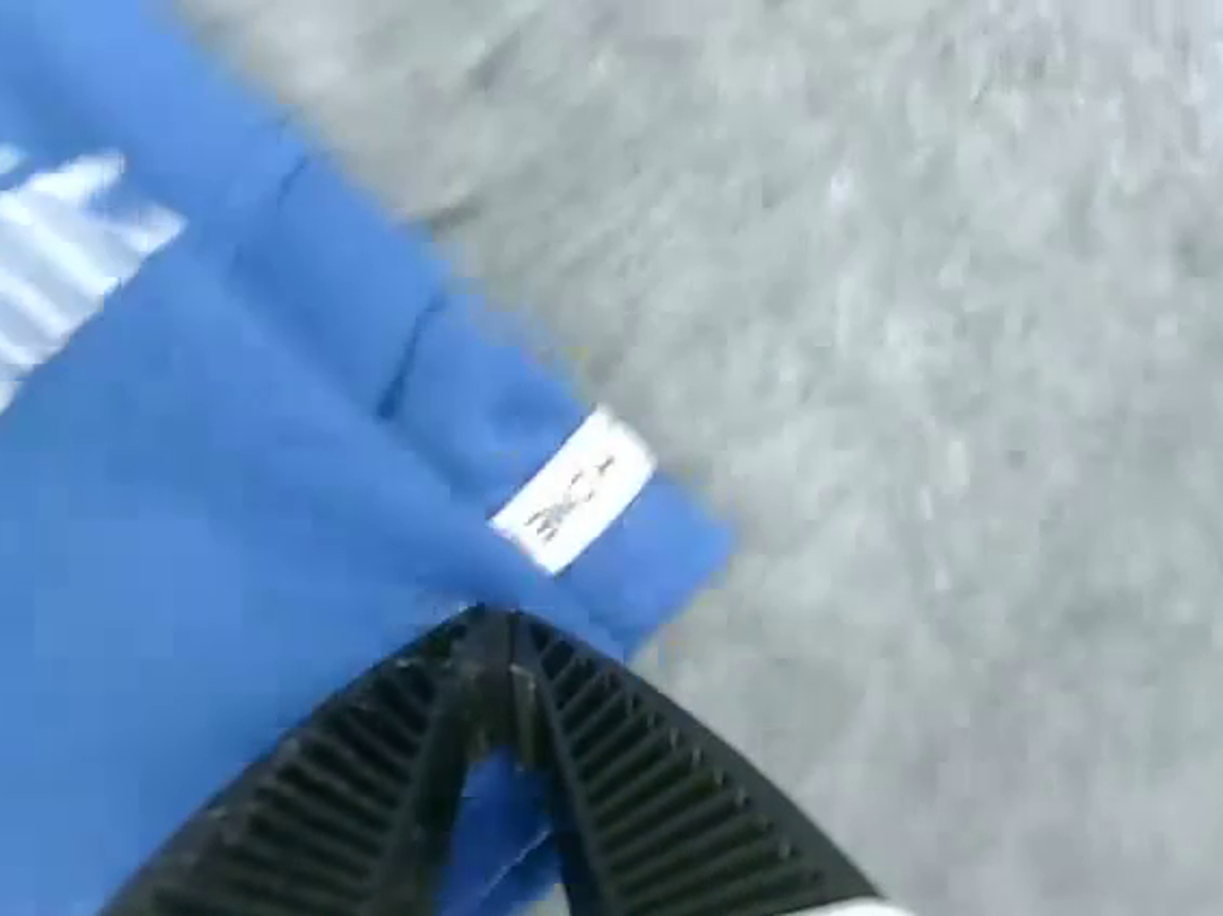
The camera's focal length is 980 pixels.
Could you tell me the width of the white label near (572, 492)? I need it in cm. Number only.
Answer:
1.1
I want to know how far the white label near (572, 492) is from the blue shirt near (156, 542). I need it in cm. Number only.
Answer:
5.1
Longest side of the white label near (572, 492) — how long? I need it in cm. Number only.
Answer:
2.1
